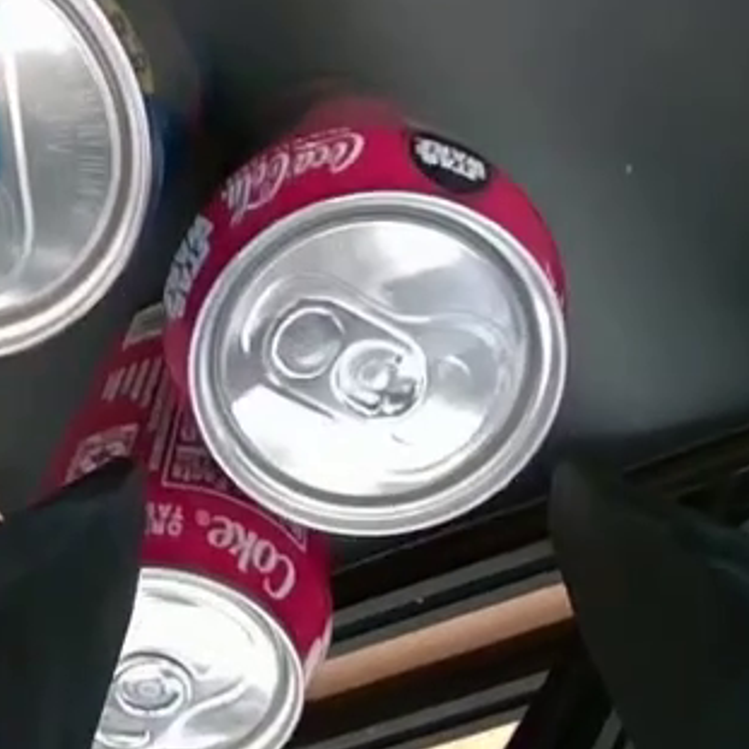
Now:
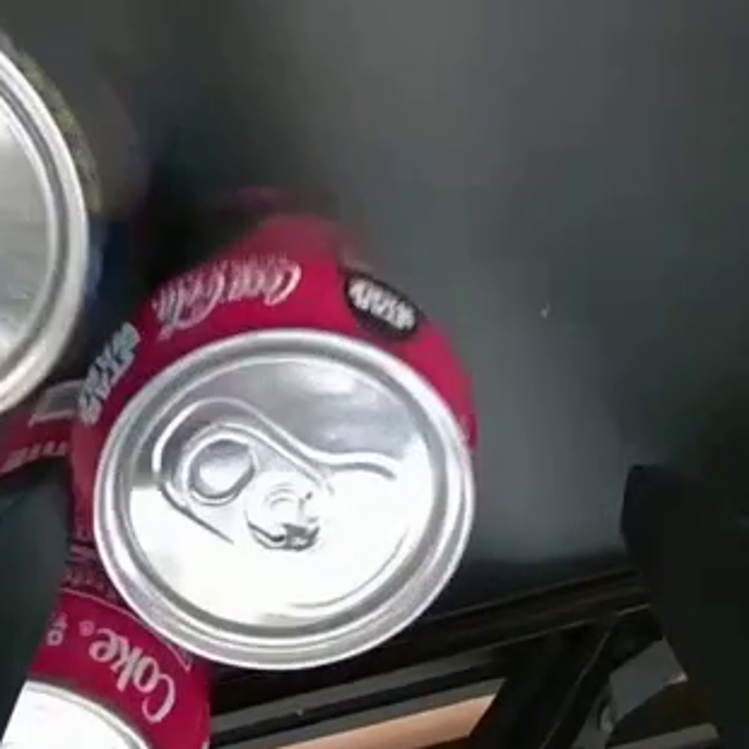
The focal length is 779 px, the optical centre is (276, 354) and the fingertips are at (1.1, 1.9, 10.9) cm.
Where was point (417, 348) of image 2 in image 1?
[492, 198]
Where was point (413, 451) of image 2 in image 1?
[499, 301]
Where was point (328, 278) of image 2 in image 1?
[392, 140]
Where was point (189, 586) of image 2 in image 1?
[294, 464]
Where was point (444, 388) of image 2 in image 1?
[524, 236]
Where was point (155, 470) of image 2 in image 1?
[246, 353]
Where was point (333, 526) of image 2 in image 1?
[427, 386]
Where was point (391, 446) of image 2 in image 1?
[476, 299]
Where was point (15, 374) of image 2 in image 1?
[99, 269]
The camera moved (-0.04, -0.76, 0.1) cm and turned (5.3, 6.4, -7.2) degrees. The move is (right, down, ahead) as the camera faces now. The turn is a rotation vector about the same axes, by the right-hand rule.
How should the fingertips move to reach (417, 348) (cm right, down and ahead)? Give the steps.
Same point in image 1: (492, 198)
Lens distortion: small
Corrected for the turn = (492, 198) rotated by (-5.3, -6.4, 7.2) degrees = (411, 296)
Shift in y = 296 − 348 = -52 px
Pixels from centre = 296 − 354 = -58 px
Depth = (focal length × move down − pixels from centre × move ahead) ÷ shift = (779 × (-0.76) − (-58) × 0.1) ÷ (-52) = (-592.04 − (-5.8)) ÷ (-52) = -586.24 ÷ (-52) = 11.3 cm
Right of the camera = (x − centre x) × depth ÷ focal length = (417 − 276) × 11.3 ÷ 779 = 2.0 cm
Down from the camera = (y − centre y) × depth ÷ focal length = (348 − 354) × 11.3 ÷ 779 = -0.1 cm
Offset = (right, down, depth) − fingertips = (2.0, -0.1, 11.3) − (1.1, 1.9, 10.9) = (0.9, -2.0, 0.4) cm
Between the fingers? maybe
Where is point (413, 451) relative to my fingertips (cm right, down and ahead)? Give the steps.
Same point in image 1: (499, 301)
Lens distortion: small
Corrected for the turn = (499, 301) rotated by (-5.3, -6.4, 7.2) degrees = (408, 396)
Shift in y = 396 − 451 = -55 px
Pixels from centre = 396 − 354 = 42 px
Depth = (focal length × move down − pixels from centre × move ahead) ÷ shift = (779 × (-0.76) − 42 × 0.1) ÷ (-55) = (-592.04 − 4.2) ÷ (-55) = -596.24 ÷ (-55) = 10.8 cm
Right of the camera = (x − centre x) × depth ÷ focal length = (413 − 276) × 10.8 ÷ 779 = 1.9 cm
Down from the camera = (y − centre y) × depth ÷ focal length = (451 − 354) × 10.8 ÷ 779 = 1.3 cm
Offset = (right, down, depth) − fingertips = (1.9, 1.3, 10.8) − (1.1, 1.9, 10.9) = (0.8, -0.6, -0.1) cm
Between the fingers? yes
